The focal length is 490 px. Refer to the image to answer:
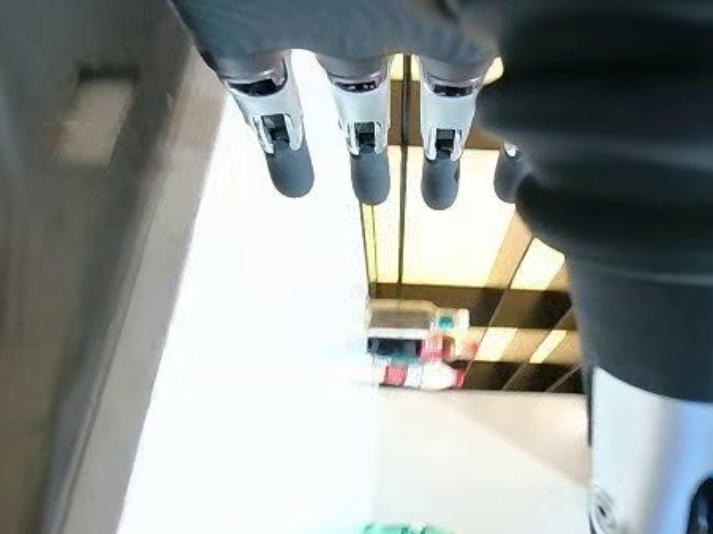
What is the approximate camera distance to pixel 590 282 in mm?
65

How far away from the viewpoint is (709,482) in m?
0.07

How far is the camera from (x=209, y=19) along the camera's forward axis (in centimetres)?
9.2

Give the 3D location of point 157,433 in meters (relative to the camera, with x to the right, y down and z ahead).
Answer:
(-0.059, 0.051, 0.154)

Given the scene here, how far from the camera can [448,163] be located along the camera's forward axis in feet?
0.59

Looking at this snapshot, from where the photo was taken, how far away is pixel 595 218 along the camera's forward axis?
0.06 m

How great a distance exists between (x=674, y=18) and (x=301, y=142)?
0.12 m

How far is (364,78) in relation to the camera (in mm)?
141

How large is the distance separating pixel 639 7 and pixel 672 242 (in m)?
0.02

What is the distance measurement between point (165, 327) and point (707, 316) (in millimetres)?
147

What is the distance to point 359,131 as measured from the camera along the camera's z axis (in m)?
0.17

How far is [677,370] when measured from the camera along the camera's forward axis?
0.200 ft

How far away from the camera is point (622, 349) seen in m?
0.07

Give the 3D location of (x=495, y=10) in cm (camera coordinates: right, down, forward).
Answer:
(1.6, -2.8, 5.6)

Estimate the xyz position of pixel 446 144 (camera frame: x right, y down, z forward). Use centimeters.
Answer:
(3.1, -4.1, 16.9)

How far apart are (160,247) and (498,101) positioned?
0.14m
